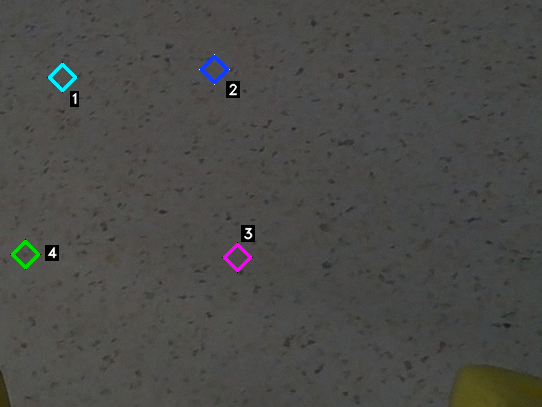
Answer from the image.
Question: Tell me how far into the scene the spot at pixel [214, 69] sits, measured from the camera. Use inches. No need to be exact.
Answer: 11 inches

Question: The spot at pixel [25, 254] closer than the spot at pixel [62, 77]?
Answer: yes

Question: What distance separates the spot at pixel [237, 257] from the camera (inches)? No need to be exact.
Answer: 9 inches

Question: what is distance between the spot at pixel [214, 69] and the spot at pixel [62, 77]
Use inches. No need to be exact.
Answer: 3 inches

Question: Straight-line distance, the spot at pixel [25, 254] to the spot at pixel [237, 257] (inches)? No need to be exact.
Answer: 4 inches

